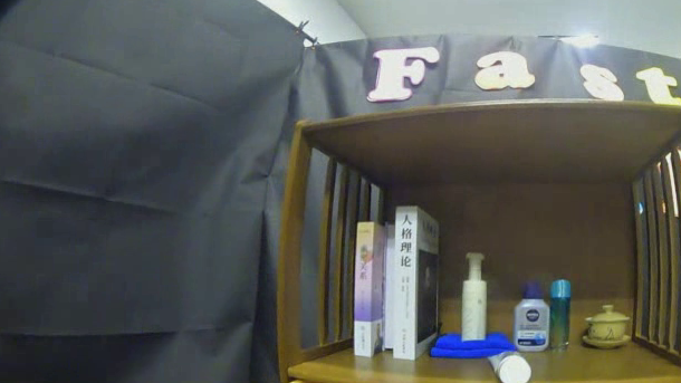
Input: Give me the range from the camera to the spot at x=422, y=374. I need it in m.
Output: About 0.402 m
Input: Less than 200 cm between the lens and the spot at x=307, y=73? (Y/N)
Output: Y
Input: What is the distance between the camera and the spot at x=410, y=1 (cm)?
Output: About 257.4 cm
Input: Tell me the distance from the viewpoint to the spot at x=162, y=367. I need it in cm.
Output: About 76.8 cm
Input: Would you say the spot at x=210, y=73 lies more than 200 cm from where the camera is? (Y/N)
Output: N
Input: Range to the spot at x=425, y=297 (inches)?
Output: About 22.1 in
